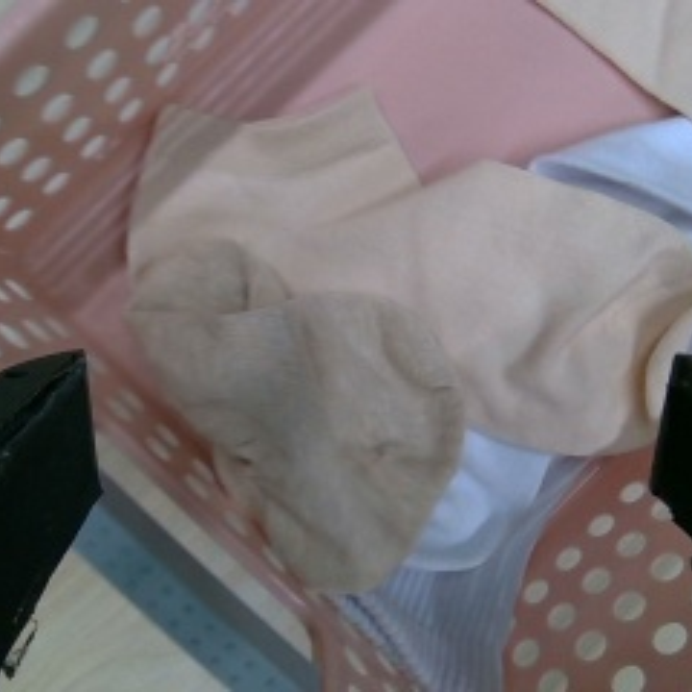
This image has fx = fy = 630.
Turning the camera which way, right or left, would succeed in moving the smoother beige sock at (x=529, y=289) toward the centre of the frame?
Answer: right
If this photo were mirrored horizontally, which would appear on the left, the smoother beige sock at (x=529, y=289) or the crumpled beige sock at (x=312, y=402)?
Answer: the smoother beige sock
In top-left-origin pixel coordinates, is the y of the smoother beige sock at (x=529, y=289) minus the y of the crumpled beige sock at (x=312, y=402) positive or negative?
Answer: negative
